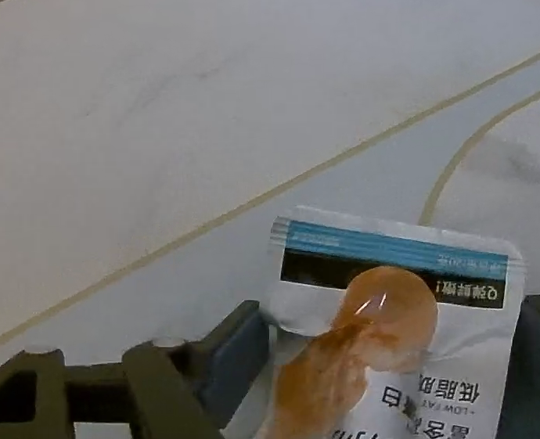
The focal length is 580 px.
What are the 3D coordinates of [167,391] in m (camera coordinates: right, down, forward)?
(-0.018, 0.028, 0.093)

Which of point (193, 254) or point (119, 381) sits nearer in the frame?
point (119, 381)

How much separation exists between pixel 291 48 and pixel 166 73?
0.205ft

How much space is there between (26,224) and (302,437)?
14.4cm

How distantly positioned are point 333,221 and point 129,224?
9.1cm

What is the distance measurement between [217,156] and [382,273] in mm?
103

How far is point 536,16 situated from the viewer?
0.902ft

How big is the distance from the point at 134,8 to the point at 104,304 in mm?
217

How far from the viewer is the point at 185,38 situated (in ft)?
0.985

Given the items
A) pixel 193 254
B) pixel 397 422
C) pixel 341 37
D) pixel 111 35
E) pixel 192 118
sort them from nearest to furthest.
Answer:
pixel 397 422 < pixel 193 254 < pixel 192 118 < pixel 341 37 < pixel 111 35

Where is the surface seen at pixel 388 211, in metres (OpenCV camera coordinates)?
(0.040, -0.003, 0.197)

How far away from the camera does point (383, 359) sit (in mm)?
137

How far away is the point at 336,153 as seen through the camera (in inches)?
8.71

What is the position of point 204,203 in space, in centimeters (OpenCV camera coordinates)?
(-2.4, -0.5, 21.3)

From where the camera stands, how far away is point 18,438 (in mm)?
73

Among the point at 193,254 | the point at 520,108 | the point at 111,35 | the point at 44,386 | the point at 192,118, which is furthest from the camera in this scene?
the point at 111,35

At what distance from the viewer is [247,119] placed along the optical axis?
244 mm

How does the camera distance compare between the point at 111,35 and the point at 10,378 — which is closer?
the point at 10,378

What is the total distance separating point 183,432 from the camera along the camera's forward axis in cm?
7.9

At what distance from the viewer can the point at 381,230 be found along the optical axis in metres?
0.152

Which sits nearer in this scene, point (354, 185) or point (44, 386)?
point (44, 386)

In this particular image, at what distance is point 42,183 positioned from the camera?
0.776 feet
